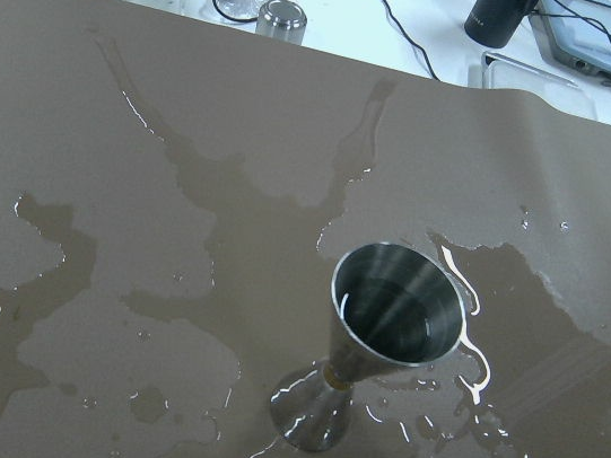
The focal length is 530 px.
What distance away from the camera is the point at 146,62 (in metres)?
0.407

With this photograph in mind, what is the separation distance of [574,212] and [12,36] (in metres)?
0.451

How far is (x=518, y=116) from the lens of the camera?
18.69 inches

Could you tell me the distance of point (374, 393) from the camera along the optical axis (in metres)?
0.282

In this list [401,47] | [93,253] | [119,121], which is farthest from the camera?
[401,47]

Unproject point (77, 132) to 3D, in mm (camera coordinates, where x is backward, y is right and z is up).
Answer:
(-345, -152, 64)

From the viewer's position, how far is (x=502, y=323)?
1.093 feet

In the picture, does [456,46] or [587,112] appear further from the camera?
[456,46]

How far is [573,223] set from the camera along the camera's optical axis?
40.9 cm

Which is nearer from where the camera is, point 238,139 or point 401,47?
point 238,139

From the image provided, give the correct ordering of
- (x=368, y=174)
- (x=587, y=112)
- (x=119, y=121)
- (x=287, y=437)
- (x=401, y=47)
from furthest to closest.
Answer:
(x=401, y=47) → (x=587, y=112) → (x=368, y=174) → (x=119, y=121) → (x=287, y=437)

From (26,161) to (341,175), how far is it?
8.20 inches

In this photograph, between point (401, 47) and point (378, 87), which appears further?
point (401, 47)

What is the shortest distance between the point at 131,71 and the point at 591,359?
0.376m

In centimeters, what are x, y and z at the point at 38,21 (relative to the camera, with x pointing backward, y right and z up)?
(-40.5, -20.9, 16.3)

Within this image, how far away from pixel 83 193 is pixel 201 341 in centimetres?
12.1

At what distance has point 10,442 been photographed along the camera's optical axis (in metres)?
0.224

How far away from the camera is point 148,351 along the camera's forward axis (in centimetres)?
26.5

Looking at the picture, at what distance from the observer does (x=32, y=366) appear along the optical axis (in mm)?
246

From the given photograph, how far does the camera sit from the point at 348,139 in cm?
41.0

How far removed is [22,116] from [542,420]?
14.58 inches

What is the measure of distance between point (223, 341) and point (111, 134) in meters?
0.168

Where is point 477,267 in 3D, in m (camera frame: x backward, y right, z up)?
(-0.358, 0.116, -0.026)
